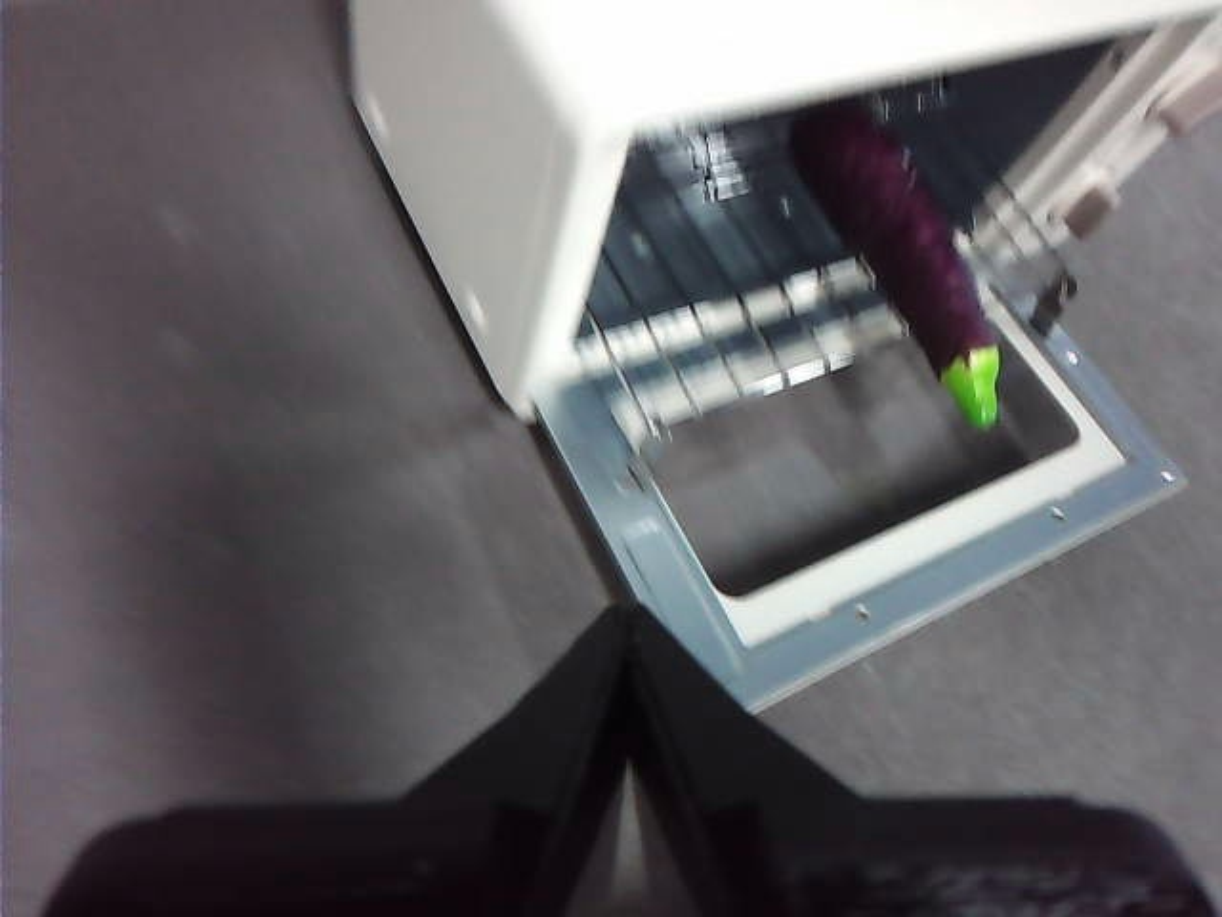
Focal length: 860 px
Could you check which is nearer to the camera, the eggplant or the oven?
the oven
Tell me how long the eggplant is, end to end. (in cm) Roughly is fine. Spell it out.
fifteen centimetres
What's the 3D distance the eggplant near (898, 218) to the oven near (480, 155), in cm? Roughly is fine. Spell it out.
eighteen centimetres
